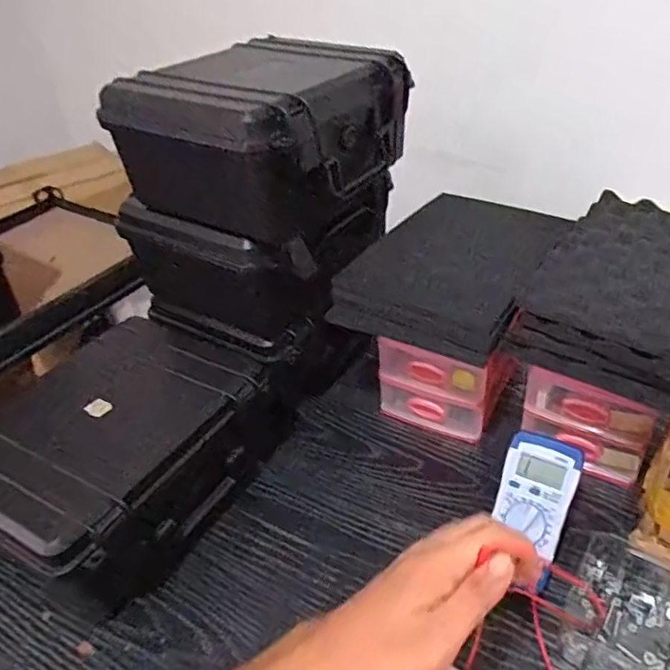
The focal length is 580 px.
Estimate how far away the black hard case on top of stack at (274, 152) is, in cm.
63.2
